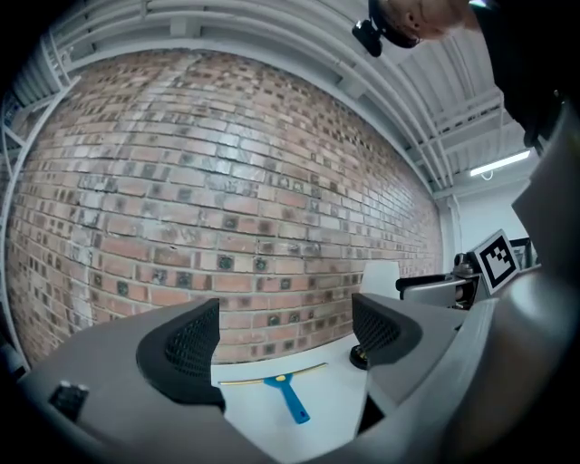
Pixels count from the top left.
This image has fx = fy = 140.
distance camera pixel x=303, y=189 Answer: About 52.7 cm.
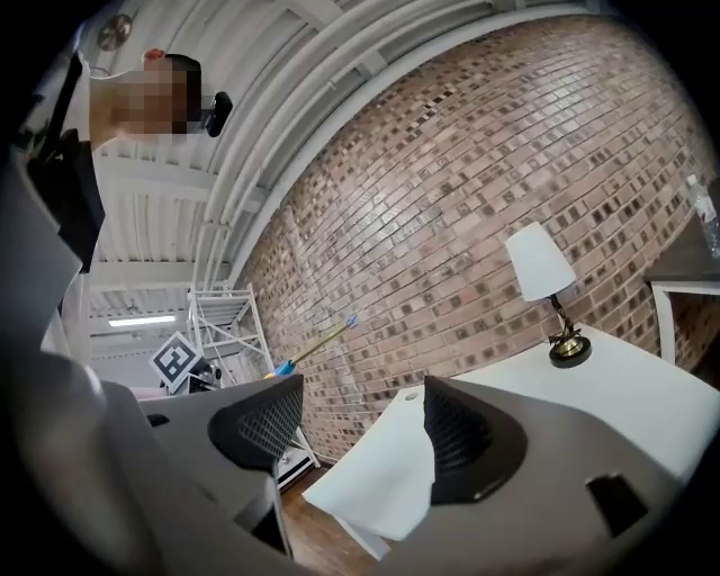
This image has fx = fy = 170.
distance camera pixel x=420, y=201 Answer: About 67.8 cm.
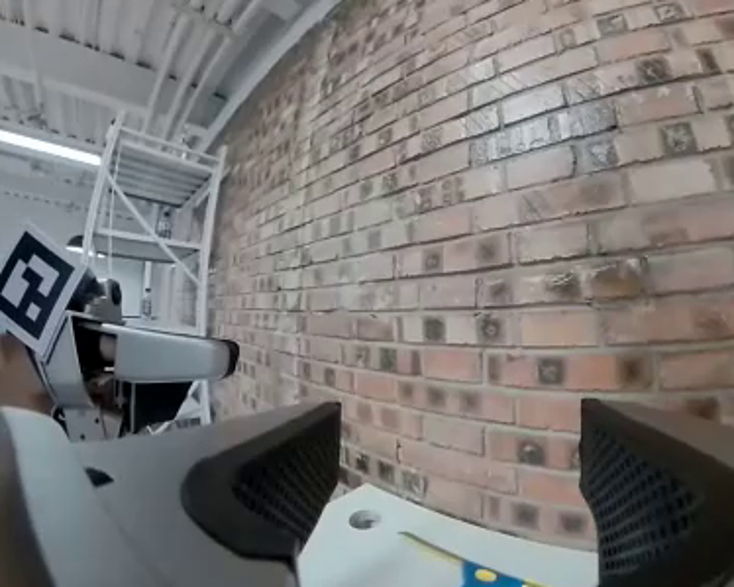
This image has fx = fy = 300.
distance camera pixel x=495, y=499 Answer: About 40.9 cm.
